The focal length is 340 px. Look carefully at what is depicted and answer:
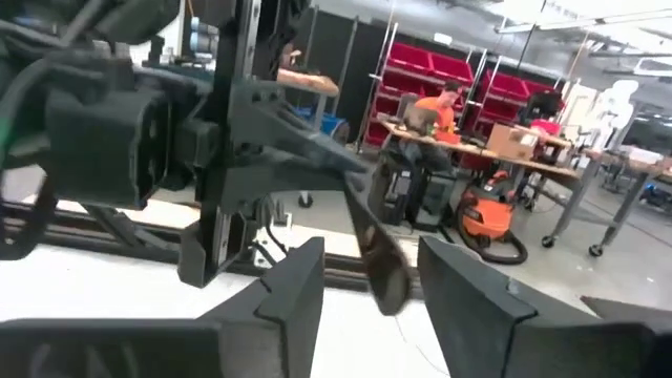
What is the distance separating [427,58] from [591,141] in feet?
5.756

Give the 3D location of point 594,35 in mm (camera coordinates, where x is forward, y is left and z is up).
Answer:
(3849, -2936, 1775)

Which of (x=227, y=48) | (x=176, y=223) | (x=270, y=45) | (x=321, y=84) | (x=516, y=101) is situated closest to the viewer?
(x=227, y=48)

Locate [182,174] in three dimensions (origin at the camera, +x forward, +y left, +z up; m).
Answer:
(0.180, 0.082, 0.008)

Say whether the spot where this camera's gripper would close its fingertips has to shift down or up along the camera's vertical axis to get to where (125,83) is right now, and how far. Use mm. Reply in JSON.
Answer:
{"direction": "up", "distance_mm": 63}

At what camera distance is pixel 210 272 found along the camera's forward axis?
0.655ft

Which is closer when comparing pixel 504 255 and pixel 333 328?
pixel 333 328

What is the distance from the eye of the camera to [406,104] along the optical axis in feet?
10.162

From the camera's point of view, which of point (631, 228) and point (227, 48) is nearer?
point (227, 48)

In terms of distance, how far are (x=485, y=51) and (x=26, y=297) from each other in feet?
14.061

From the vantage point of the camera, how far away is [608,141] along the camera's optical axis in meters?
2.889

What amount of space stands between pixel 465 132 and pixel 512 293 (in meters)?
3.366

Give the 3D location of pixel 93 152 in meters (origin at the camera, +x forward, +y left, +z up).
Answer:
(0.138, 0.099, 0.015)

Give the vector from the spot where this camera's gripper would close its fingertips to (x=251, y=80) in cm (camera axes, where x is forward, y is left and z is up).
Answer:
(6.9, 5.6, 7.6)

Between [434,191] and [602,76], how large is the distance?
115.33 inches

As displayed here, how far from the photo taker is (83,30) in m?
0.161

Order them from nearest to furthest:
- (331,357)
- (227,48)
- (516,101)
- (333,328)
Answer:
(227,48), (331,357), (333,328), (516,101)

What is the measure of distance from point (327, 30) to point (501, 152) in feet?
6.990

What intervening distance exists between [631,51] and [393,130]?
325.4cm

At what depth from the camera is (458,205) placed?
2.947m

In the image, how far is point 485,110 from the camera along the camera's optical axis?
3860 mm

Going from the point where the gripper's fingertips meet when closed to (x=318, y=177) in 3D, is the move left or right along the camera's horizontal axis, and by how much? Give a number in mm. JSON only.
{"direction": "left", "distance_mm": 21}

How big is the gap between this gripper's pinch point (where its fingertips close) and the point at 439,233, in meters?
2.870

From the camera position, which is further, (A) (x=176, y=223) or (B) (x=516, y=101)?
(B) (x=516, y=101)

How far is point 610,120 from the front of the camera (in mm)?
2819

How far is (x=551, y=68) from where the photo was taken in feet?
12.980

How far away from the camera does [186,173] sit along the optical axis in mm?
181
